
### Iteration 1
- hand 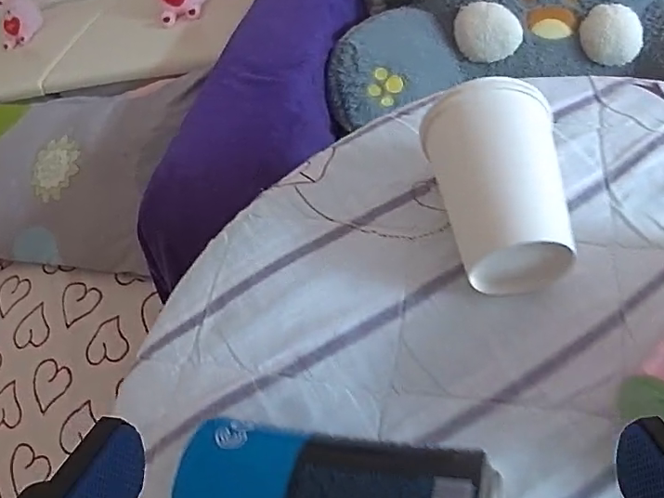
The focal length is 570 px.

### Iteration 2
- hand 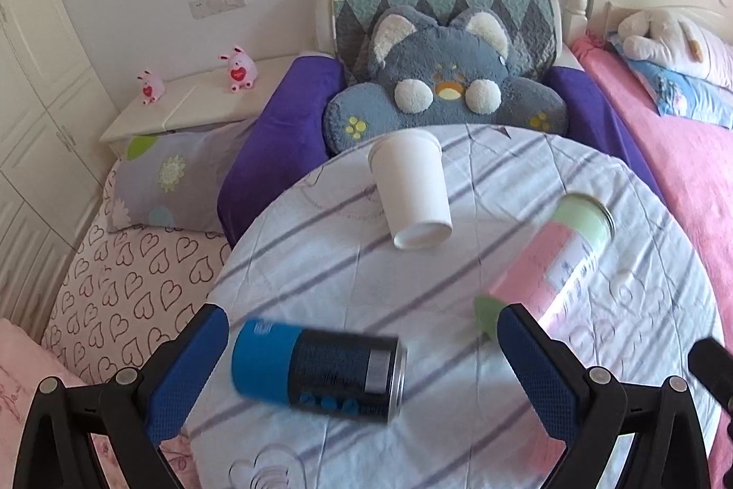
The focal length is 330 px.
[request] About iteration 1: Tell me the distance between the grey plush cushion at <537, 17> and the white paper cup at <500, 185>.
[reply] About 58.4 centimetres
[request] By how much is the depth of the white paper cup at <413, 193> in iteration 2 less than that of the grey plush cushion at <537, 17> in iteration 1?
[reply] 46.1 centimetres
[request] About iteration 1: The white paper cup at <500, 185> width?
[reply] About 5.9 centimetres
